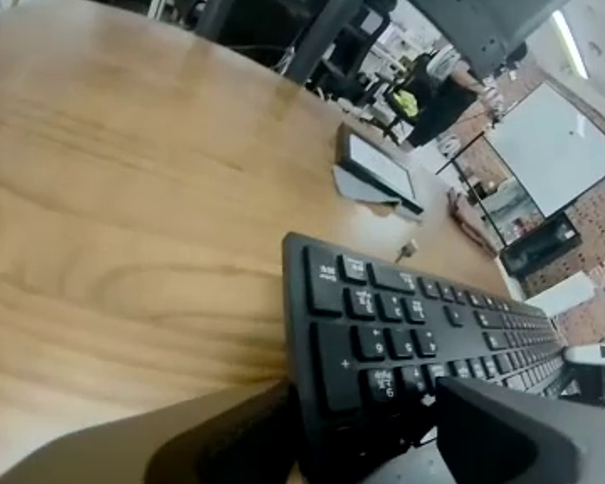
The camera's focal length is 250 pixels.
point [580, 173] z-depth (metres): 1.24
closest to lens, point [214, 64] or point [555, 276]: point [214, 64]
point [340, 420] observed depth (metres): 0.08
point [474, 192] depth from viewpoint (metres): 2.76
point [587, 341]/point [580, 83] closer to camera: point [587, 341]
